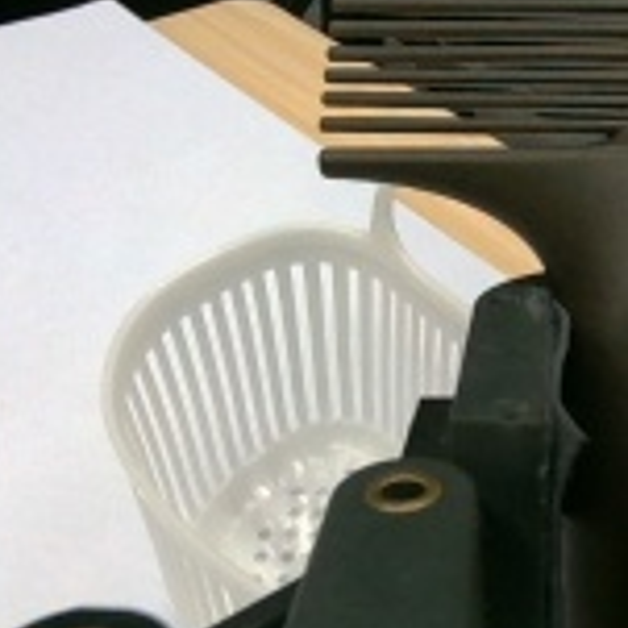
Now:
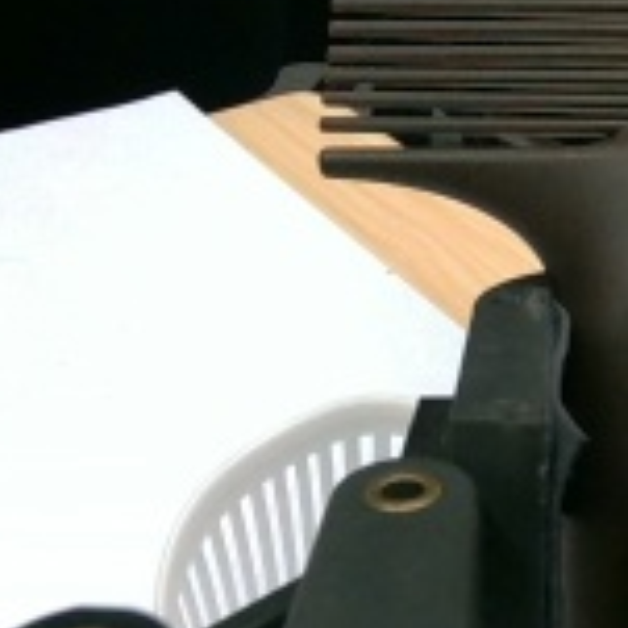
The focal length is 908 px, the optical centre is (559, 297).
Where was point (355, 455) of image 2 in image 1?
[288, 287]
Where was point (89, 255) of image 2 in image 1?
[34, 151]
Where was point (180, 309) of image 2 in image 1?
[127, 196]
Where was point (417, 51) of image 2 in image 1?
moved
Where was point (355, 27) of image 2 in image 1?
on the gripper
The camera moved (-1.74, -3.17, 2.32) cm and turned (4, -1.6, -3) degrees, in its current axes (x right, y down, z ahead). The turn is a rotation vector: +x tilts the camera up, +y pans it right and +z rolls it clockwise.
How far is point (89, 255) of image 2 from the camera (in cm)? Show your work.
Same point in image 1: (34, 151)
Lens distortion: small
Corrected for the turn = (34, 151) rotated by (-4, 1.6, 3) degrees = (79, 191)
Disparity in y = 191 − 255 = -64 px
Pixels from centre = 191 − 297 = -106 px
Depth = (focal length × move down − pixels from centre × move ahead) / disparity = (908 × (-3.17) − (-106) × 2.32) / (-64) = (-2878.36 − (-245.92)) / (-64) = -2632.44 / (-64) = 41.1 cm
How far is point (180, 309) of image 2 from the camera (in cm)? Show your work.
Same point in image 1: (127, 196)
Lens distortion: small
Corrected for the turn = (127, 196) rotated by (-4, 1.6, 3) degrees = (164, 239)
Disparity in y = 239 − 309 = -70 px
Pixels from centre = 239 − 297 = -58 px
Depth = (focal length × move down − pixels from centre × move ahead) / disparity = (908 × (-3.17) − (-58) × 2.32) / (-70) = (-2878.36 − (-134.56)) / (-70) = -2743.8 / (-70) = 39.2 cm
